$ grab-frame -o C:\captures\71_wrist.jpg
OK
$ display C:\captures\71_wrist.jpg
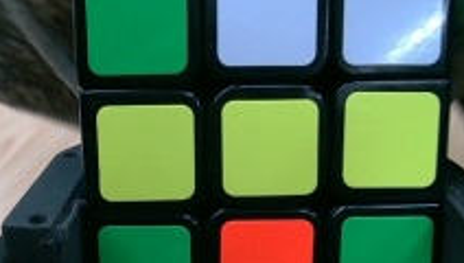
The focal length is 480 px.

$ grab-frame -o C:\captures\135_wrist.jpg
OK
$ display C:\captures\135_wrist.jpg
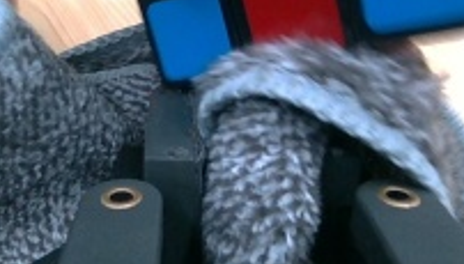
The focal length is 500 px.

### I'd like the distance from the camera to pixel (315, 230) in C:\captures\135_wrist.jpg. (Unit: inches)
Estimated at 3.0 inches.

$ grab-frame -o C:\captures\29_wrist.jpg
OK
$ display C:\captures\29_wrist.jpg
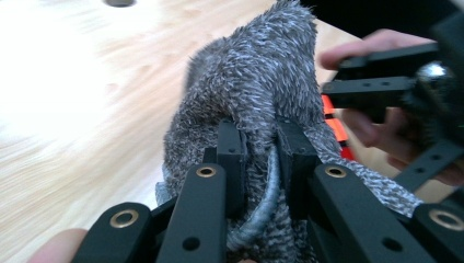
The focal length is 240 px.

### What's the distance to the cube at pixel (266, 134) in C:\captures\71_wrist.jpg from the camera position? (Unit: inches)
Its depth is about 3.3 inches.

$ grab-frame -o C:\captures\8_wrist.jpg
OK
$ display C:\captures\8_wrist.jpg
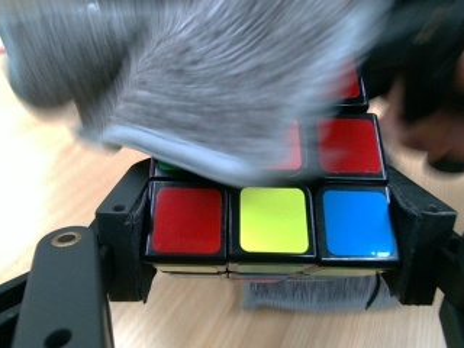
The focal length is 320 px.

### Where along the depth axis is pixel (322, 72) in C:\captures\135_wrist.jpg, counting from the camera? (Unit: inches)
I'd estimate 2.9 inches.

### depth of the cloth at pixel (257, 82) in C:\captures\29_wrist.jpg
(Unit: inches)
Its depth is about 3.9 inches.

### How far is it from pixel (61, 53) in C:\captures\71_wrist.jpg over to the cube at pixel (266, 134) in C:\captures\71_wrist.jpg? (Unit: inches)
It comes to 2.4 inches.

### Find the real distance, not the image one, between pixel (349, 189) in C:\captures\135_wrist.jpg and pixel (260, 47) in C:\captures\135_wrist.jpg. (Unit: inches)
Estimated: 1.0 inches.

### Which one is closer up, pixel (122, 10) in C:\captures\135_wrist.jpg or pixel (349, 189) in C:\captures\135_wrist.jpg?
Should be pixel (349, 189) in C:\captures\135_wrist.jpg.

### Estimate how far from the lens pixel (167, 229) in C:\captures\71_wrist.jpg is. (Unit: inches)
Maybe 3.3 inches.

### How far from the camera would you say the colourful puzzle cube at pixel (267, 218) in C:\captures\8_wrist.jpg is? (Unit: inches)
Looks like 3.2 inches.

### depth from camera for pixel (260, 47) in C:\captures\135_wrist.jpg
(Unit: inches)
It's 3.1 inches away.

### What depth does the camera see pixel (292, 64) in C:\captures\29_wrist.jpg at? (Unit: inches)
4.1 inches, roughly.

